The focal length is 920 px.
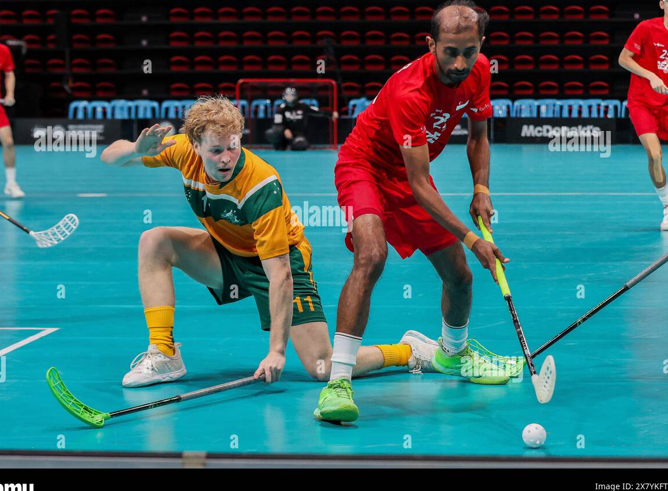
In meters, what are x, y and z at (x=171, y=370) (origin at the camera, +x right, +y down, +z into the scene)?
(-0.70, 0.54, 3.96)

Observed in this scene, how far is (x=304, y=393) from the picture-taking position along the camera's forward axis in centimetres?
380

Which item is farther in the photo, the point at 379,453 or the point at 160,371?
the point at 160,371

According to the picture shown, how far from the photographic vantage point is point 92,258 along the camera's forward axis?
22.8 feet

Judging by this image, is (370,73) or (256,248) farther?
(370,73)

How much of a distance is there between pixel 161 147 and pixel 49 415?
1.18 m

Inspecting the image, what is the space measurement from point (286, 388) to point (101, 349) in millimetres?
1117

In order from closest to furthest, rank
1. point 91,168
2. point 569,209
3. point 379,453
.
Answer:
point 379,453 → point 569,209 → point 91,168

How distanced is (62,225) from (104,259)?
41cm

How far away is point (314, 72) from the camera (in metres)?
21.0

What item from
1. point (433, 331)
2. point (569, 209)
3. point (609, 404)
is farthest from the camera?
point (569, 209)

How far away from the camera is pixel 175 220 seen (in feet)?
29.1

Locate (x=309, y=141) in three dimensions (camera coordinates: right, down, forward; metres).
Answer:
(-0.51, -2.17, 19.26)

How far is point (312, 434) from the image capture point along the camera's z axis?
3.25 metres

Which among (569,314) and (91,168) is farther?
(91,168)

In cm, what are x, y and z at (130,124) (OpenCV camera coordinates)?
(-438, -259, 1977)

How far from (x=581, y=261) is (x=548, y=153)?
35.4ft

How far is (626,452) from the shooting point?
9.97 ft

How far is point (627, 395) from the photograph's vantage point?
371cm

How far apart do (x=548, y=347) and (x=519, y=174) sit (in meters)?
9.23

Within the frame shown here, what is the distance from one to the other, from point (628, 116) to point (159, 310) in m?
17.6

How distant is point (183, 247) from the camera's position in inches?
158

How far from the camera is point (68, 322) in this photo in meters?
5.01
